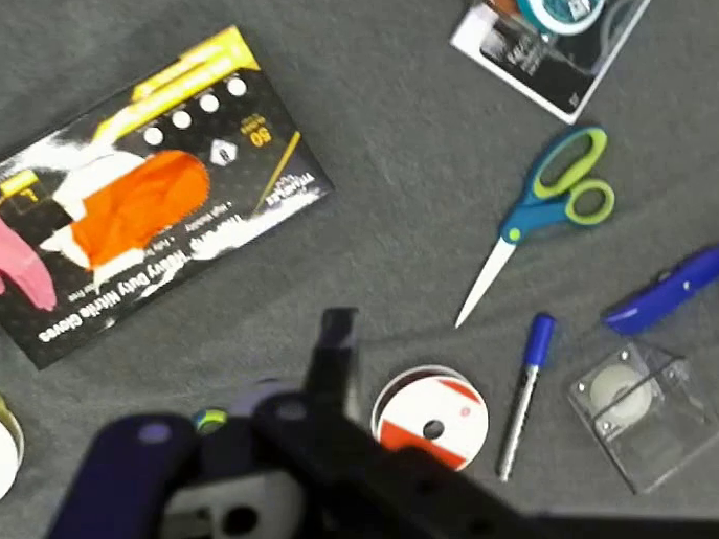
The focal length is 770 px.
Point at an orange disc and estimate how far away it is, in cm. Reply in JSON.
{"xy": [433, 418], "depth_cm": 66.6}
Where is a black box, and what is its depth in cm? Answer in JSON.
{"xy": [121, 197], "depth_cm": 51.2}
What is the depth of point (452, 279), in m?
0.663
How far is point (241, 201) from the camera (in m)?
0.534
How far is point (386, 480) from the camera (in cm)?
9.1
